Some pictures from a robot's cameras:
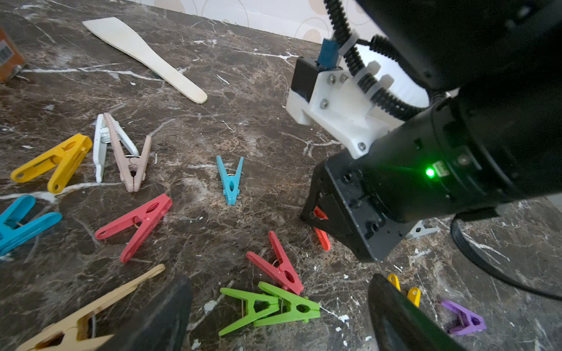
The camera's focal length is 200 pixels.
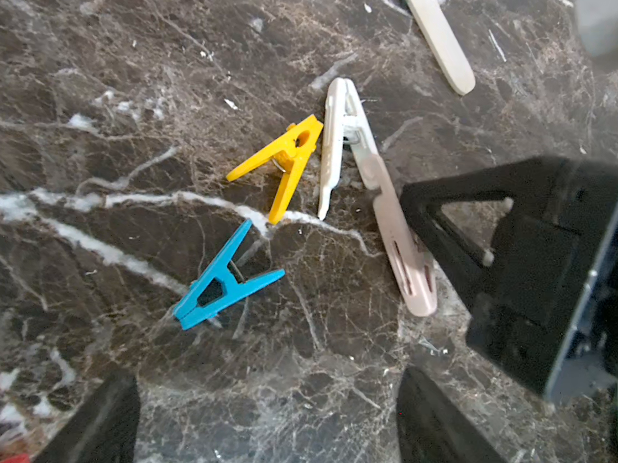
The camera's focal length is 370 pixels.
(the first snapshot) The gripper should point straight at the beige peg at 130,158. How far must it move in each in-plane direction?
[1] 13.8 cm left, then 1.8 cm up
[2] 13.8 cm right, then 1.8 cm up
1

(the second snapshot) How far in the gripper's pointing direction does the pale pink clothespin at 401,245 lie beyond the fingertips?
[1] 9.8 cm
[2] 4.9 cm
1

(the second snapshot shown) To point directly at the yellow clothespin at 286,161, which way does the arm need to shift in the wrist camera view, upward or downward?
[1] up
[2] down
1

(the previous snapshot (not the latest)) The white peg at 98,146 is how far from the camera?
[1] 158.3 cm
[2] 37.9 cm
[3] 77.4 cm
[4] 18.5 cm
4

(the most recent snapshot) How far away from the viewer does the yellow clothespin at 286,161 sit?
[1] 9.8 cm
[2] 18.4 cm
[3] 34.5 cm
2

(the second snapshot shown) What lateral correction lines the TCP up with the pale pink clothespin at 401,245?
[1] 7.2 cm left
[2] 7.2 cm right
2

